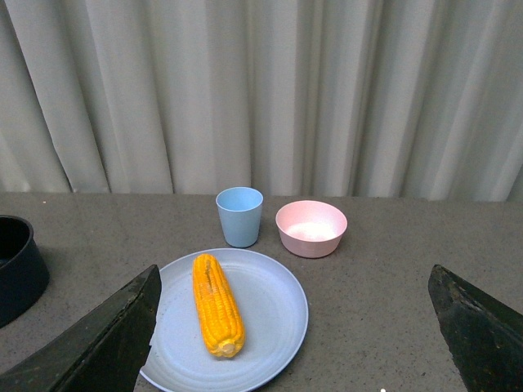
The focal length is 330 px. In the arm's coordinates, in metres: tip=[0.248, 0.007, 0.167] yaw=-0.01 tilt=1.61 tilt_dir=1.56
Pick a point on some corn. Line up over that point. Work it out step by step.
Corn: pixel (218, 314)
Going straight down, the gripper lands: below the image
Gap right in the image ~ -0.065 m
Gap up in the image ~ 0.189 m
Image right, in the arm's axes = (cos(yaw), sin(yaw)) = (cos(-0.01), sin(-0.01)) = (1.000, -0.010)
Image up, in the arm's axes = (-sin(yaw), cos(yaw)) = (0.010, 1.000)
Move = gap right * image right + gap up * image up = -0.065 * (1.000, -0.010) + 0.189 * (0.010, 1.000) = (-0.063, 0.190) m
Target = tip + move = (0.248, 0.007) + (-0.063, 0.190) = (0.185, 0.197) m
Length of the move = sqrt((-0.063)**2 + 0.190**2) = 0.200 m
Already lined up (within 0.02 m)? 0.200 >= 0.02, so no
